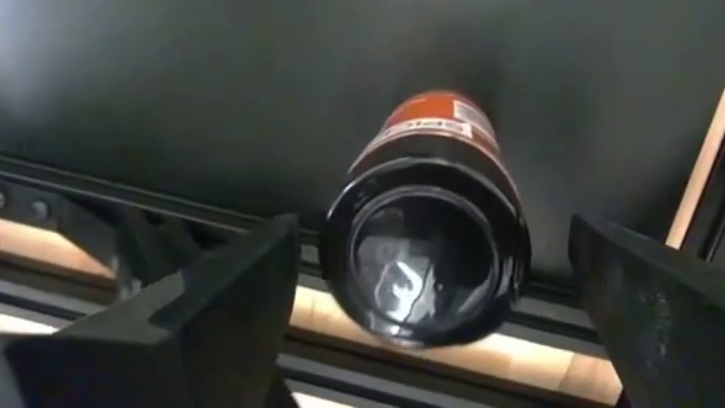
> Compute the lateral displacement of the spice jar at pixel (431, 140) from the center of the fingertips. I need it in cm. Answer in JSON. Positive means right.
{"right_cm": -0.2}
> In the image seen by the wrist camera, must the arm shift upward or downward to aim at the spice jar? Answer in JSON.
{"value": "up"}
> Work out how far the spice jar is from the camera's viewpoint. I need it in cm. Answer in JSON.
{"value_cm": 10.4}
